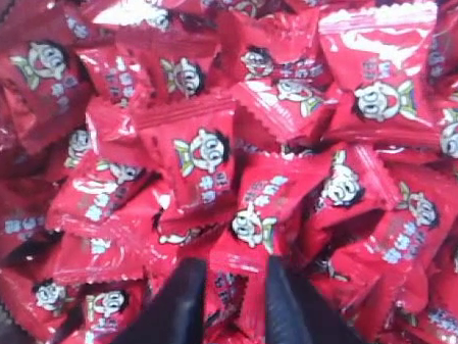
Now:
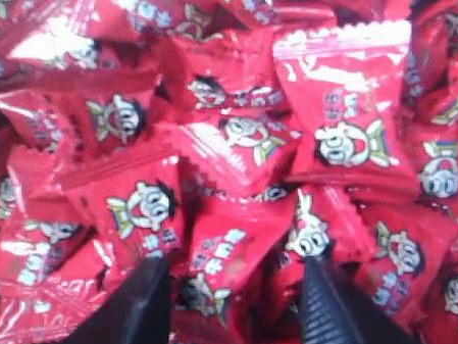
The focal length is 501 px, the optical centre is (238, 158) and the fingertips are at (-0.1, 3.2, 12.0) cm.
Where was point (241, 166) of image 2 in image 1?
[289, 117]
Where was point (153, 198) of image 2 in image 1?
[211, 144]
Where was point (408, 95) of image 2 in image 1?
[429, 75]
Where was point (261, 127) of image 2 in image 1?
[306, 88]
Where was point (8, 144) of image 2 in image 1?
[87, 95]
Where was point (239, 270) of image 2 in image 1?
[284, 204]
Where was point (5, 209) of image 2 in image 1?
[74, 158]
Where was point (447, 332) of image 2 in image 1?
[456, 289]
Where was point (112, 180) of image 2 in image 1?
[179, 124]
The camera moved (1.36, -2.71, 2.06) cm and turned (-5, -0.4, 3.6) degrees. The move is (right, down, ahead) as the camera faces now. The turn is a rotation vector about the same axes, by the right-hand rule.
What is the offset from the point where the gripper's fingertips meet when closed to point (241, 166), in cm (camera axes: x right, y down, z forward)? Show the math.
In image 1: (289, 117)
Lens distortion: small
With the camera's turn undone = (289, 117) rotated by (5, 0.4, -3.6) degrees = (289, 69)
Parallax in y = 69 - 166 = -97 px
Pixels from centre = 69 - 158 = -89 px
Depth = (focal length * move down - pixels from centre * move ahead) / parallax = (501 * (-2.71) - (-89) * 2.06) / (-97) = (-1357.71 - (-183.34)) / (-97) = -1174.37 / (-97) = 12.1 cm
Right of the camera = (x - centre x) * depth / focal length = (241 - 238) * 12.1 / 501 = 0.1 cm
Down from the camera = (y - centre y) * depth / focal length = (166 - 158) * 12.1 / 501 = 0.2 cm
From the fingertips = (right, down, depth) - fingertips = (0.1, 0.2, 12.1) - (-0.1, 3.2, 12.0) = (0.2, -3.0, 0.1) cm
Is that point where the fingertips would close? no
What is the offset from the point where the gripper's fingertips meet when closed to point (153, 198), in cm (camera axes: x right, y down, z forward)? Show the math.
In image 1: (211, 144)
Lens distortion: small
With the camera's turn undone = (211, 144) rotated by (5, 0.4, -3.6) degrees = (212, 102)
Parallax in y = 102 - 198 = -96 px
Pixels from centre = 102 - 158 = -56 px
Depth = (focal length * move down - pixels from centre * move ahead) / parallax = (501 * (-2.71) - (-56) * 2.06) / (-96) = (-1357.71 - (-115.36)) / (-96) = -1242.35 / (-96) = 12.9 cm
Right of the camera = (x - centre x) * depth / focal length = (153 - 238) * 12.9 / 501 = -2.2 cm
Down from the camera = (y - centre y) * depth / focal length = (198 - 158) * 12.9 / 501 = 1.0 cm
From the fingertips = (right, down, depth) - fingertips = (-2.2, 1.0, 12.9) - (-0.1, 3.2, 12.0) = (-2.1, -2.2, 0.9) cm
Is that point where the fingertips would close? no
